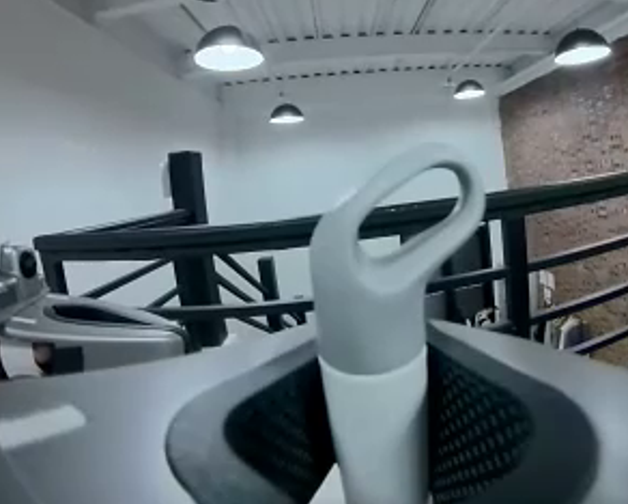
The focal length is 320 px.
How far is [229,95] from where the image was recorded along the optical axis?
5.704 meters

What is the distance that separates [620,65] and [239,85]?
6.173 m

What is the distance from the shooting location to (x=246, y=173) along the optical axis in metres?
6.002

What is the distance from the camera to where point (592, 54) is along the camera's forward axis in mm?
1727

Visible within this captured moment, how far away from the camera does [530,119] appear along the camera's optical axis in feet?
14.827

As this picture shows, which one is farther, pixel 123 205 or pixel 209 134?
pixel 209 134

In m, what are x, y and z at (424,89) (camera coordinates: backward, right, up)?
(-5.414, 2.067, 3.082)

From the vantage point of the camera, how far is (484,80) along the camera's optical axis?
5161mm

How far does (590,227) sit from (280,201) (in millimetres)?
5184

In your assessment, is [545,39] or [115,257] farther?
[545,39]

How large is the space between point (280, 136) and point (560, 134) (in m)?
4.878

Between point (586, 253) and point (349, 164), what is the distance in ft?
17.373

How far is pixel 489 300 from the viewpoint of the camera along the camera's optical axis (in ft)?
20.829

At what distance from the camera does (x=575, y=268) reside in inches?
162.82

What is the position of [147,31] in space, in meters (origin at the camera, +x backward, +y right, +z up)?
(-3.152, -2.096, 2.381)

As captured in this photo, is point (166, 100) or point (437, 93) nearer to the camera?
point (166, 100)

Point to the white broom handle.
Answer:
(373, 360)

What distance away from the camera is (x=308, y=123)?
225.37 inches
